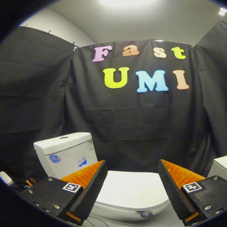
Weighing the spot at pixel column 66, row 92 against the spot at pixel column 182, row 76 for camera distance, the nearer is the spot at pixel column 182, row 76.
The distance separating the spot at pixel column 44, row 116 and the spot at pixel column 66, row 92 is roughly 0.456 m.
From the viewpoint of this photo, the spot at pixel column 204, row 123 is 0.830 m away.
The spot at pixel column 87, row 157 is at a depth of 0.528 m.
